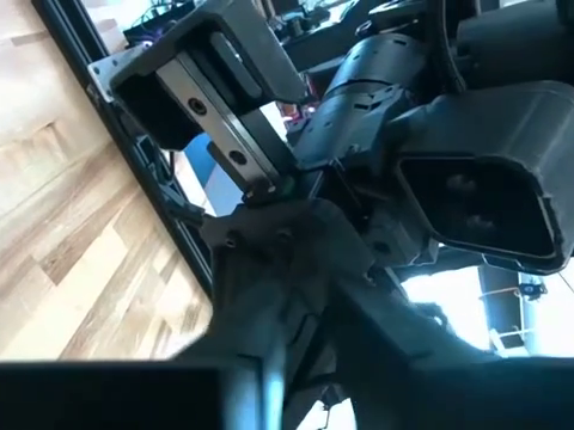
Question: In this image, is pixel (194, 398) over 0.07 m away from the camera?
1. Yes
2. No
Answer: 2

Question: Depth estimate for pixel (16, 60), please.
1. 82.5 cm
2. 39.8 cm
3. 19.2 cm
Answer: 2

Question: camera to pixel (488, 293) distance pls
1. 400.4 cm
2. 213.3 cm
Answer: 1

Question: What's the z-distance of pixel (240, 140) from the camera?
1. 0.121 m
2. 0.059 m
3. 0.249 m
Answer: 1

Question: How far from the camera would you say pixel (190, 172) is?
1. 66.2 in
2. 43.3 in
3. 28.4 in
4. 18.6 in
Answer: 3

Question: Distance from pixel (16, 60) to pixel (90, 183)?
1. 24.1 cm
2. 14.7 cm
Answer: 2

